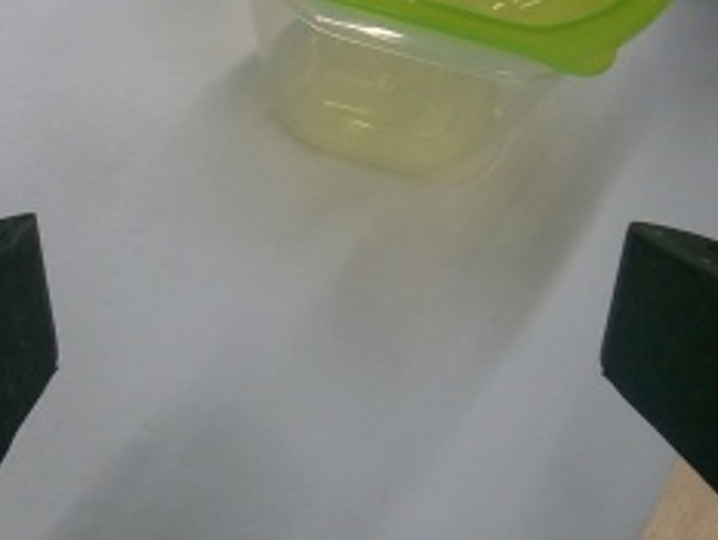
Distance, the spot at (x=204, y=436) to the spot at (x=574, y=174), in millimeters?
Estimated: 129 mm.
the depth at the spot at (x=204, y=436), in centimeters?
The camera is 13.8 cm from the spot at (x=204, y=436).
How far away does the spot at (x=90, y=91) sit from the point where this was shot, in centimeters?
About 17.7 cm from the camera.
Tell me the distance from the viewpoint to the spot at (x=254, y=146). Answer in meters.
The depth is 0.180 m.
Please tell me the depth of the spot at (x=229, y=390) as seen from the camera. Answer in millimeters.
Around 144 mm.
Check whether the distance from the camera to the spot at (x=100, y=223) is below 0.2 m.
yes
